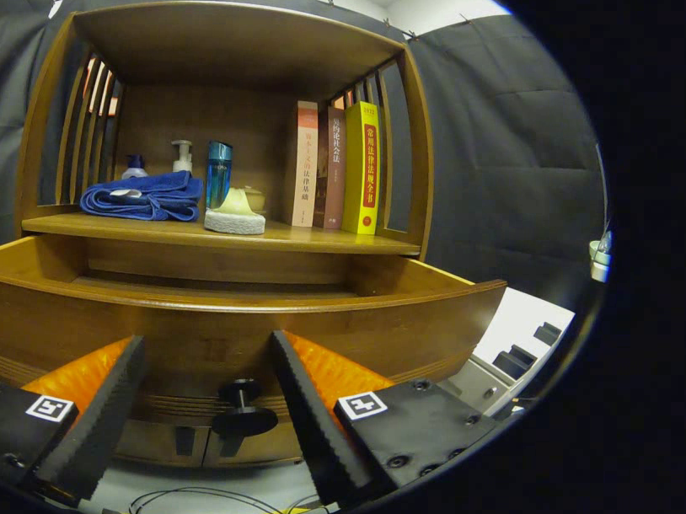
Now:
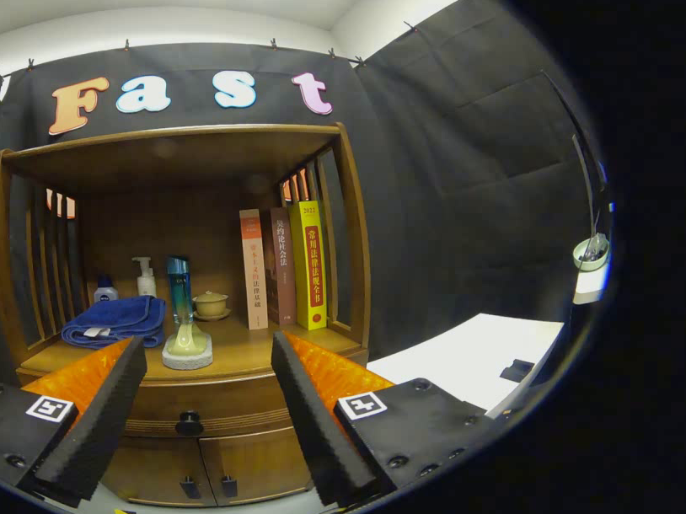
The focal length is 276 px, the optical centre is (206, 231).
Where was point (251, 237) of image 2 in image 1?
[307, 126]
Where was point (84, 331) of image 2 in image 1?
[110, 191]
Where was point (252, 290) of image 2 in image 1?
[301, 180]
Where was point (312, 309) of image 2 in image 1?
[363, 210]
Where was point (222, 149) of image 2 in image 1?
[295, 37]
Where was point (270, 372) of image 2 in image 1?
[330, 246]
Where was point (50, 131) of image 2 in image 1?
hidden
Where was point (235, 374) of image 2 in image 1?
[292, 243]
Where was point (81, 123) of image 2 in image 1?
hidden
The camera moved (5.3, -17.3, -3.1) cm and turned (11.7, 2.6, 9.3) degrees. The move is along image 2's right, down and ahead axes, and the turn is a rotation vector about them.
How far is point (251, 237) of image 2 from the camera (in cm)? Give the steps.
Match in image 1: (307, 126)
Lens distortion: too large to triangulate
Depth by eye ≈ 56.5 cm
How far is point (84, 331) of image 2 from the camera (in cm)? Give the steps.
Match in image 1: (110, 191)
Lens distortion: too large to triangulate
Depth by eye ≈ 44.7 cm
